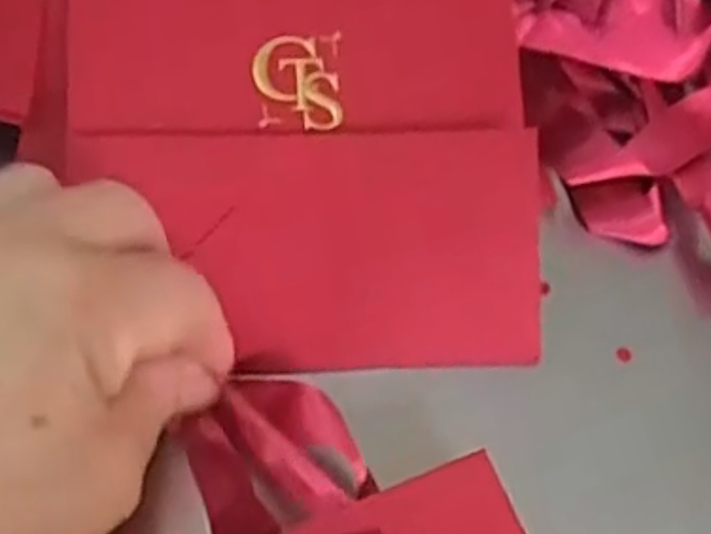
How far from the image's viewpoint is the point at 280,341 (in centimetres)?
30.4

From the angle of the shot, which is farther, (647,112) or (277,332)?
(647,112)

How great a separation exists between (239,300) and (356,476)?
0.204ft

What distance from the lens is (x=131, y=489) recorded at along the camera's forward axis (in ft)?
0.781

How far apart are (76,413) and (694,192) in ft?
0.730

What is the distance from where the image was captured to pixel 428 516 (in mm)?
273

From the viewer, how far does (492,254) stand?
0.317 metres

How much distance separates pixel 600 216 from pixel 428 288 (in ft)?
0.245

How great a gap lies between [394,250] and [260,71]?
7.0 cm

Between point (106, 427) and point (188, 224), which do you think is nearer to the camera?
point (106, 427)

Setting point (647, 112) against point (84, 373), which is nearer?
point (84, 373)

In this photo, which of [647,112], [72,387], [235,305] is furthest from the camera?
[647,112]

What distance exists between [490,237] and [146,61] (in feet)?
0.388

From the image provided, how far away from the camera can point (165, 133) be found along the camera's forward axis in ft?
1.034

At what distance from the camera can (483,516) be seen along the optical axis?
0.906 feet

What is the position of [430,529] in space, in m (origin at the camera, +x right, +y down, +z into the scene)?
(0.019, 0.067, 0.271)

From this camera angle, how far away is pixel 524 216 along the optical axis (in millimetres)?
317

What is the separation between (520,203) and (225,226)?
8.8 cm

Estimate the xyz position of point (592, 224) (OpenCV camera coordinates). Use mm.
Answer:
(79, -14, 355)

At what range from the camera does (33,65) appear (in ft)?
1.034

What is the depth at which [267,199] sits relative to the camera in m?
0.309

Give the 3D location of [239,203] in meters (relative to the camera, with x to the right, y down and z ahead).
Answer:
(-0.034, -0.019, 0.308)

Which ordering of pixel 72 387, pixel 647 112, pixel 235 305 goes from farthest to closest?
pixel 647 112 → pixel 235 305 → pixel 72 387
